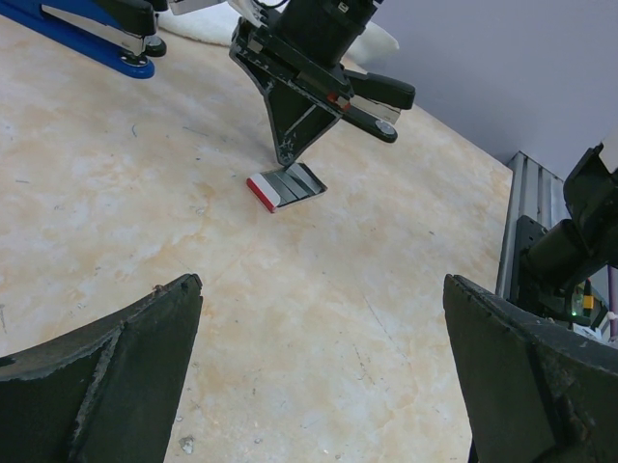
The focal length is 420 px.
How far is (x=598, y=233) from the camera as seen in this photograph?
0.381 meters

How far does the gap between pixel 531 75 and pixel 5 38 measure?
0.683 metres

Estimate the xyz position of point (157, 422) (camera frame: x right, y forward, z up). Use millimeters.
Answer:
(-40, 111, -51)

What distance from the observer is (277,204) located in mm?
362

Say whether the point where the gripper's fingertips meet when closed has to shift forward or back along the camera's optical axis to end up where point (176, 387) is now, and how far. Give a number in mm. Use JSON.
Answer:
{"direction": "back", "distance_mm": 24}

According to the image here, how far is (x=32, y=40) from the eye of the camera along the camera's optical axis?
38.5cm

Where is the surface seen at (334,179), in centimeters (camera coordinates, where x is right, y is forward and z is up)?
(2.7, 43.7, 5.4)

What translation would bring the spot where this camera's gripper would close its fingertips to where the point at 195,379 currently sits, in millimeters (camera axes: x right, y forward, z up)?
(-71, 98, -68)

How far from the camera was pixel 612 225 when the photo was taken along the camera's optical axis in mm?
367

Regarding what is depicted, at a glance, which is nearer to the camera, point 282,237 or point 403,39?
point 282,237

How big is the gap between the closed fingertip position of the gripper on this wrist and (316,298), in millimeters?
178

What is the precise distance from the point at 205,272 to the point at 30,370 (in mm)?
232

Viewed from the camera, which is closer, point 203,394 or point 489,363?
point 489,363

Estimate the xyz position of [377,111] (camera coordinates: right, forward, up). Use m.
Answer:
(0.086, 0.526, 0.152)

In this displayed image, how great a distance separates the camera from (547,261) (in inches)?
17.14

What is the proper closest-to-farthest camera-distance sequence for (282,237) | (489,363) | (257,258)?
(489,363), (257,258), (282,237)

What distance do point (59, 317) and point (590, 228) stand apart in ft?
1.428

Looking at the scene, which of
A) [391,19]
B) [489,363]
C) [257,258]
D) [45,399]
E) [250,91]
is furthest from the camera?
[391,19]

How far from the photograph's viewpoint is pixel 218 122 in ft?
1.382

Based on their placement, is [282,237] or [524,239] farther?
[524,239]

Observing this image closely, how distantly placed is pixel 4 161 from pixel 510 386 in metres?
0.334

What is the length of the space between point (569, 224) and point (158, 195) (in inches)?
15.77

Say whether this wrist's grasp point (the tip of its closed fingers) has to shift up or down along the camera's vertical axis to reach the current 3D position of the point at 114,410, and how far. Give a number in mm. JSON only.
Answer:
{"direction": "down", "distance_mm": 18}

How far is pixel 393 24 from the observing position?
0.690 m

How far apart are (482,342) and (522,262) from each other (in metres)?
0.398

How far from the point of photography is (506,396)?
0.320 ft

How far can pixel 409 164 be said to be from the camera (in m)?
0.525
